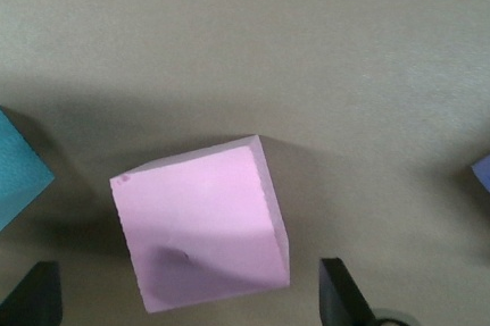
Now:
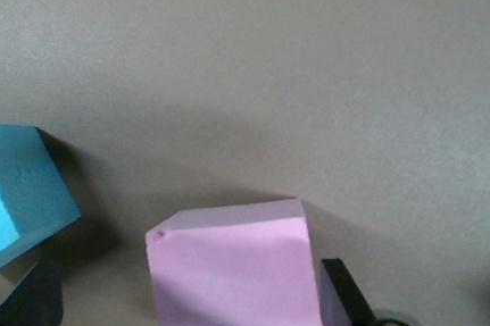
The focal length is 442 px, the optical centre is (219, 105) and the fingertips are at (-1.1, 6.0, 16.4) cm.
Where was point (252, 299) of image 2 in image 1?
[212, 224]
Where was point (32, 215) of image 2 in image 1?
[2, 179]
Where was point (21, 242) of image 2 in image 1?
out of view
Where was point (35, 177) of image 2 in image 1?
[2, 148]
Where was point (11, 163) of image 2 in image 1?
out of view
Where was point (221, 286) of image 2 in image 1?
[182, 217]
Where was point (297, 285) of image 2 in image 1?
[251, 206]
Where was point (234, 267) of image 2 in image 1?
[192, 197]
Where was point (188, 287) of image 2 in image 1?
[153, 221]
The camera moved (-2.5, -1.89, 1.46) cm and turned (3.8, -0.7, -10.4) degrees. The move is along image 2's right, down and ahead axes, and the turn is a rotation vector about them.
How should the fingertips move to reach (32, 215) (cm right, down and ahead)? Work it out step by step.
Same point in image 1: (2, 179)
Lens distortion: small
Corrected for the turn = (2, 179) rotated by (-3.8, 0.7, 10.4) degrees = (-6, 168)
Shift in y = 168 - 215 = -47 px
Pixels from centre = 168 - 105 = 63 px
Depth = (focal length * move down - pixels from centre * move ahead) / shift = (442 * (-1.89) - 63 * 1.46) / (-47) = (-835.38 - 91.98) / (-47) = -927.36 / (-47) = 19.7 cm
Right of the camera = (x - centre x) * depth / focal length = (32 - 219) * 19.7 / 442 = -8.3 cm
Down from the camera = (y - centre y) * depth / focal length = (215 - 105) * 19.7 / 442 = 4.9 cm
From the fingertips = (right, down, depth) - fingertips = (-8.3, 4.9, 19.7) - (-1.1, 6.0, 16.4) = (-7.2, -1.1, 3.3) cm
Is that point where the fingertips would close? no
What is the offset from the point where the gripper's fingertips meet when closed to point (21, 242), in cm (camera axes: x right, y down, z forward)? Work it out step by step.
Same point in image 1: out of view, so can't triangulate
Depth: about 19.5 cm
Right of the camera: about -8.9 cm
Down from the camera: about 6.1 cm
From the fingertips = (right, down, depth) - fingertips = (-8.9, 6.1, 19.5) - (-1.1, 6.0, 16.4) = (-7.8, 0.1, 3.1) cm
Is that point where the fingertips would close? no
